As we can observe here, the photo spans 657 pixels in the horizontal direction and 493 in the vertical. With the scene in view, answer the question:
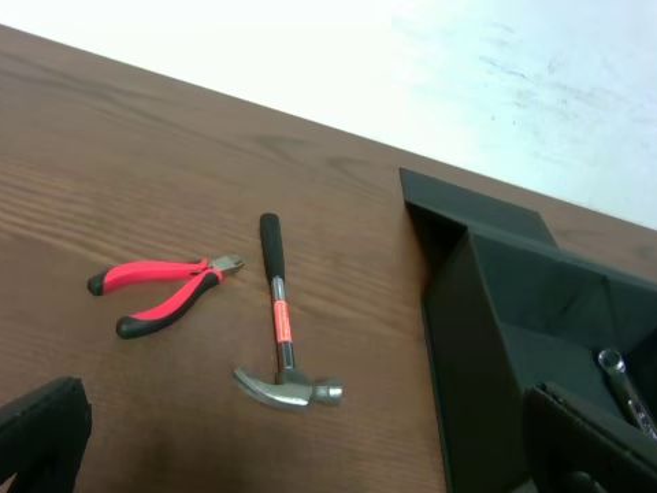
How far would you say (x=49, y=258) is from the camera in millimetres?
290

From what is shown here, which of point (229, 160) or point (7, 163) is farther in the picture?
point (229, 160)

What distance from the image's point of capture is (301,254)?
1.247 feet

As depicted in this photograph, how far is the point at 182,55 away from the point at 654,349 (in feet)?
1.93

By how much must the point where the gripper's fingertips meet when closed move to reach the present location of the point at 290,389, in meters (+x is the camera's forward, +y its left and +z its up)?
(0.170, 0.017, -0.052)

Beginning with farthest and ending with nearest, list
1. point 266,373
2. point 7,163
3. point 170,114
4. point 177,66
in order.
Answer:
point 177,66 → point 170,114 → point 7,163 → point 266,373

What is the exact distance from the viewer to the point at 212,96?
0.56m

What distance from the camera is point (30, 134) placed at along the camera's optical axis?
0.38 m

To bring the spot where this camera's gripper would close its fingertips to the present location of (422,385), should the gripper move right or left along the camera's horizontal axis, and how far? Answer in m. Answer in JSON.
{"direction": "right", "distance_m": 0.071}

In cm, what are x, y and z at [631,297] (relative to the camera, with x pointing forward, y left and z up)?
(36.7, -24.4, -4.2)

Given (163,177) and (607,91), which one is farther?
(607,91)

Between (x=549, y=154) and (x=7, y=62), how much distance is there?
2.211 ft

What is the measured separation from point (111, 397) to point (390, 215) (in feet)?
1.07

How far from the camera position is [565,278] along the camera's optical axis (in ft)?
1.17

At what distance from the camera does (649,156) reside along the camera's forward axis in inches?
24.31

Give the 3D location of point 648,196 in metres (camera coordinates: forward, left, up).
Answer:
(0.655, -0.457, 0.072)

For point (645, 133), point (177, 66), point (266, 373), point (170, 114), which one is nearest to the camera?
point (266, 373)

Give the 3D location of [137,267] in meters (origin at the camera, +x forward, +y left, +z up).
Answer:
(0.294, 0.130, -0.014)

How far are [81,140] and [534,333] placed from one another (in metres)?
0.45

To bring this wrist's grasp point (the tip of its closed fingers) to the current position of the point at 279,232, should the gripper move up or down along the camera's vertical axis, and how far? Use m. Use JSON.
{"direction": "up", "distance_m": 0.046}

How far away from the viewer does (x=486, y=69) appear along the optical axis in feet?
1.81

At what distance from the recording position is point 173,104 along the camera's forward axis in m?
0.51

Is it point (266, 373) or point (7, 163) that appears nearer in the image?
point (266, 373)

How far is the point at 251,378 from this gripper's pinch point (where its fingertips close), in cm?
17.9

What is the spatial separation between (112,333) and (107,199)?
0.14 meters

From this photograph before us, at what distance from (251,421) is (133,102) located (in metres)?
0.39

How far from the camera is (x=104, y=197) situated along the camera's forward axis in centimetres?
35.3
